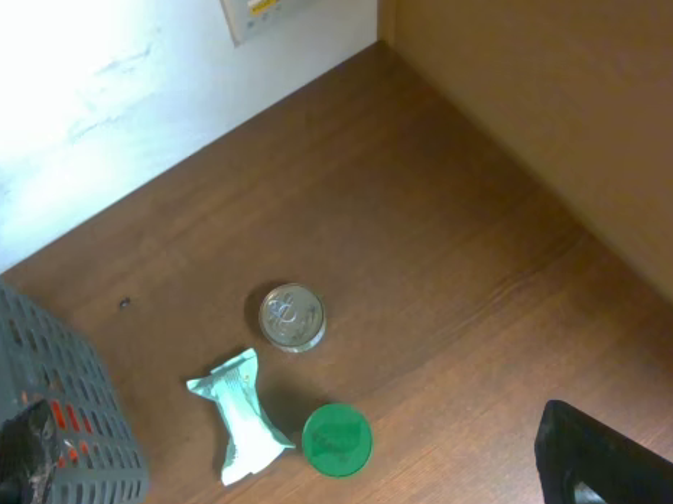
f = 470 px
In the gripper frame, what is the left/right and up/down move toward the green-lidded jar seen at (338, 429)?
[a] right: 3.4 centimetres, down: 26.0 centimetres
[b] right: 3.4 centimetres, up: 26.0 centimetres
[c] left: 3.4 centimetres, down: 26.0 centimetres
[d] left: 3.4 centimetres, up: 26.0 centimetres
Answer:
[a]
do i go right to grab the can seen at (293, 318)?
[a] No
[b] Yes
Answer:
[a]
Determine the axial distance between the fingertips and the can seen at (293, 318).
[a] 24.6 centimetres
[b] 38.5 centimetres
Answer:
[b]
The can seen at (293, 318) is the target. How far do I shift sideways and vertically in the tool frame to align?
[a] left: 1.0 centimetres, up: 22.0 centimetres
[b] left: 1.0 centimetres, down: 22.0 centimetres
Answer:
[b]
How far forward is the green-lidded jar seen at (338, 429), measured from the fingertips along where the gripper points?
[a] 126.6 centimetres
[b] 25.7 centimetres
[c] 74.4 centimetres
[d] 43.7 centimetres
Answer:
[b]
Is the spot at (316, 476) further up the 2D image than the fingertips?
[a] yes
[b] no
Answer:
[b]
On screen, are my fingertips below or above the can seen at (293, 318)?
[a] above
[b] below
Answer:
[b]
